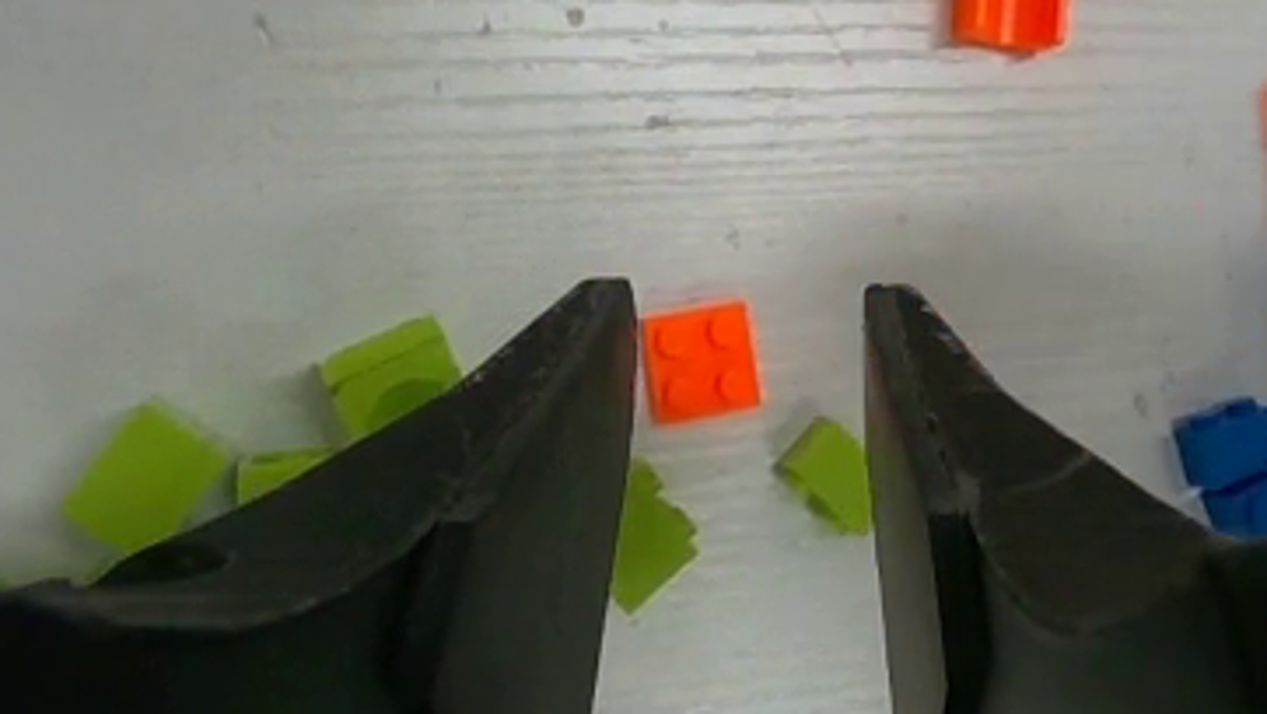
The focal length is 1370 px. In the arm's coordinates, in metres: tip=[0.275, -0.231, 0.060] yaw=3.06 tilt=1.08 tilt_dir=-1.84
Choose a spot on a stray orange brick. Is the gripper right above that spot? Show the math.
Stray orange brick: at (698, 351)
Where the gripper would land: (660, 331)
Error right in the image ≈ 0.006 m
Error up in the image ≈ -0.003 m
Image right, in the arm's axes = (cos(yaw), sin(yaw)) = (cos(3.06), sin(3.06)) = (-0.997, 0.082)
Image up, in the arm's axes = (-sin(yaw), cos(yaw)) = (-0.082, -0.997)
Move = error right × image right + error up × image up = 0.006 × (-0.997, 0.082) + (-0.003) × (-0.082, -0.997) = (-0.006, 0.003) m
New position = tip + move = (0.275, -0.231) + (-0.006, 0.003) = (0.269, -0.228) m
Distance to move = √((-0.006)² + 0.003²) = 0.007 m
Lined up (within 0.02 m)? 0.007 < 0.02, so yes
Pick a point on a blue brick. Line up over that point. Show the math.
Blue brick: at (1226, 442)
Where the gripper would land: (660, 331)
Error right in the image ≈ 0.094 m
Error up in the image ≈ -0.018 m
Image right, in the arm's axes = (cos(yaw), sin(yaw)) = (cos(3.06), sin(3.06)) = (-0.997, 0.082)
Image up, in the arm's axes = (-sin(yaw), cos(yaw)) = (-0.082, -0.997)
Move = error right × image right + error up × image up = 0.094 × (-0.997, 0.082) + (-0.018) × (-0.082, -0.997) = (-0.092, 0.026) m
New position = tip + move = (0.275, -0.231) + (-0.092, 0.026) = (0.183, -0.205) m
Distance to move = √((-0.092)² + 0.026²) = 0.096 m
Lined up before moving (within 0.02 m)? 0.096 ≥ 0.02, so no
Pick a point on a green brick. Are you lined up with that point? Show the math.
Green brick: at (155, 474)
Where the gripper would land: (660, 331)
Error right in the image ≈ -0.065 m
Error up in the image ≈ -0.018 m
Image right, in the arm's axes = (cos(yaw), sin(yaw)) = (cos(3.06), sin(3.06)) = (-0.997, 0.082)
Image up, in the arm's axes = (-sin(yaw), cos(yaw)) = (-0.082, -0.997)
Move = error right × image right + error up × image up = -0.065 × (-0.997, 0.082) + (-0.018) × (-0.082, -0.997) = (0.066, 0.013) m
New position = tip + move = (0.275, -0.231) + (0.066, 0.013) = (0.341, -0.218) m
Distance to move = √(0.066² + 0.013²) = 0.067 m
Lined up (within 0.02 m)? 0.067 ≥ 0.02, so no
